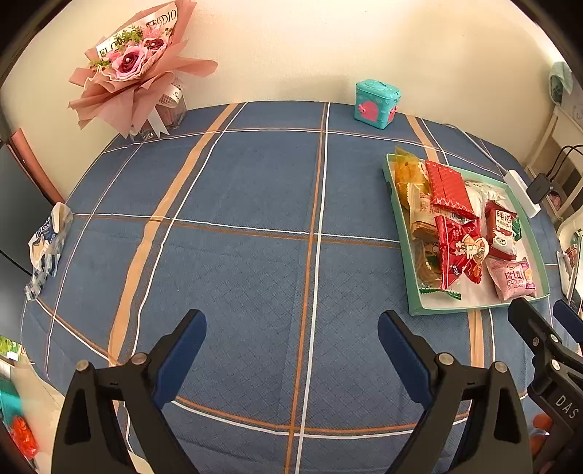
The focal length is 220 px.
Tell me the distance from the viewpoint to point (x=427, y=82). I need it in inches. 13.3 inches
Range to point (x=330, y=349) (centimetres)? 19.6 centimetres
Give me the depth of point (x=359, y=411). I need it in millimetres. 163 millimetres
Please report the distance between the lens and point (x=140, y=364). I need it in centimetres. 6.2 centimetres
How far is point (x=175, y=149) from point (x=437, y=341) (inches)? 20.9 inches
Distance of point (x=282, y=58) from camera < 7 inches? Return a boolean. false
